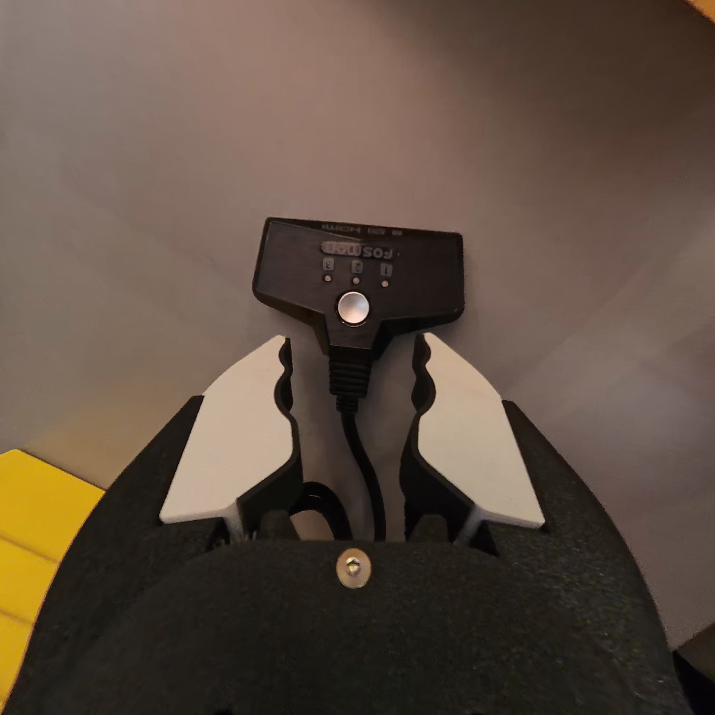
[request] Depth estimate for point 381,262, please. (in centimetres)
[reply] Roughly 13.2 centimetres.
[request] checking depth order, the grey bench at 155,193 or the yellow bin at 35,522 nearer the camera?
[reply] I'd say the grey bench.
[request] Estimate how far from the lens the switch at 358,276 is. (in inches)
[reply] I'd say 5.2 inches.
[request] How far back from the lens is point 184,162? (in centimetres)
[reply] The depth is 14.6 centimetres.
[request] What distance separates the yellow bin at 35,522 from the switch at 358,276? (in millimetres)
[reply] I'd say 236 millimetres.
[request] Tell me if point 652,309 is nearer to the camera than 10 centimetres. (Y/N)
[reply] N
